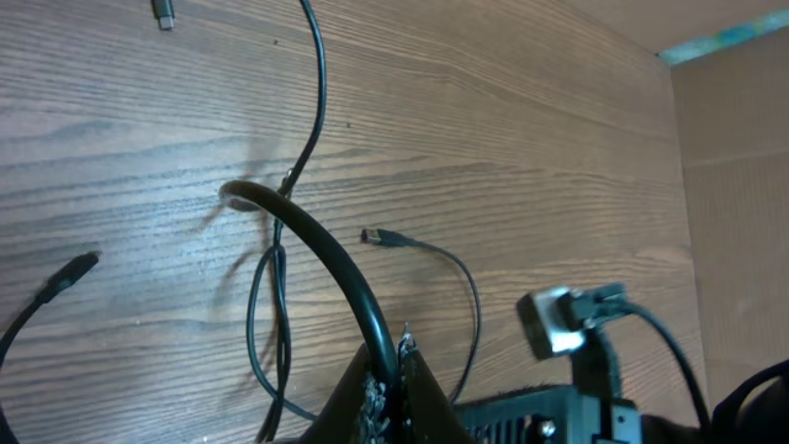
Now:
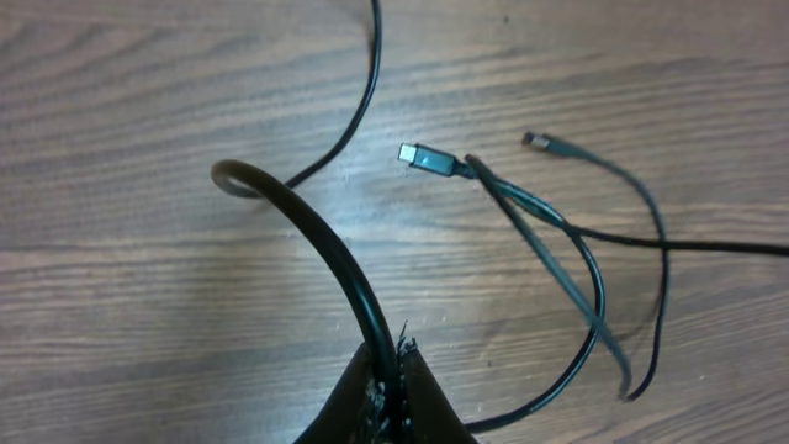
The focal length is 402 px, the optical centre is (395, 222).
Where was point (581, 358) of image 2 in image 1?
hidden
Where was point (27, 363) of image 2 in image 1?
out of view
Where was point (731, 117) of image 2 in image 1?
[506, 207]
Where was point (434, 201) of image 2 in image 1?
[287, 280]
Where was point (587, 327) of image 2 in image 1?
hidden
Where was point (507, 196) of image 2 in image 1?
hidden
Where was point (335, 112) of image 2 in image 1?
[193, 200]
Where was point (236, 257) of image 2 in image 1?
[71, 352]
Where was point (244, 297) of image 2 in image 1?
[80, 396]
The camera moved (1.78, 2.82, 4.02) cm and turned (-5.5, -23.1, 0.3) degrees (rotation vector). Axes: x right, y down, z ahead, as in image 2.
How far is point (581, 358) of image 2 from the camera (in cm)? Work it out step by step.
In image 1: hidden, so can't triangulate
Depth ≈ 29.7 cm
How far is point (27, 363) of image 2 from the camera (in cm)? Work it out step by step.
In image 1: out of view, so can't triangulate
Depth ≈ 21.5 cm
